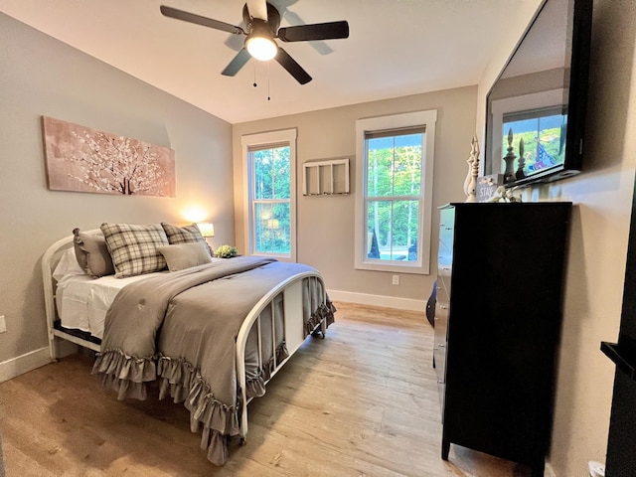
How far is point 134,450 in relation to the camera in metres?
1.31

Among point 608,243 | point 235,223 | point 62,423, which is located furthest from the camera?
point 235,223

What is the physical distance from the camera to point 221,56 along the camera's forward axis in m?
2.28

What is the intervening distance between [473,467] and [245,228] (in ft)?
12.0

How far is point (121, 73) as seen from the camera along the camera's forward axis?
2498mm

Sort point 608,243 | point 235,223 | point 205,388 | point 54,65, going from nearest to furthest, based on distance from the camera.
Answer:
point 608,243, point 205,388, point 54,65, point 235,223

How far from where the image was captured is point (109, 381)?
58.1 inches

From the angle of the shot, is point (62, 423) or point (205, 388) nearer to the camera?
point (205, 388)

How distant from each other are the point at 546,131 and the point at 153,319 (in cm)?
210

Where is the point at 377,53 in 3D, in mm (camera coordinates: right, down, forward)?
(522, -1637, 2236)

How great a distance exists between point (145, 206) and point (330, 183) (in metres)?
2.19

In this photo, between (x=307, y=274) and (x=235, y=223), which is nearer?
(x=307, y=274)

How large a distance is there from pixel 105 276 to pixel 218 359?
1451 mm

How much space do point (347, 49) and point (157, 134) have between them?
2230mm

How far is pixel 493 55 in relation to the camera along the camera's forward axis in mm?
2230

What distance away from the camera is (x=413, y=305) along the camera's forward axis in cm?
316

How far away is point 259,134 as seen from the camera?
3.80 meters

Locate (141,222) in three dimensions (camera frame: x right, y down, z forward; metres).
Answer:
(-1.91, -0.18, 2.74)

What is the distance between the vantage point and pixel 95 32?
1977 mm

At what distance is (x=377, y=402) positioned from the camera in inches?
65.1

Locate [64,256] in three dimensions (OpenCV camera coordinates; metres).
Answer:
(-2.06, 0.15, 2.05)

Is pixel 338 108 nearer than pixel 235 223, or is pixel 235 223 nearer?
pixel 338 108

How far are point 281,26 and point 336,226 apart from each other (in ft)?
7.17
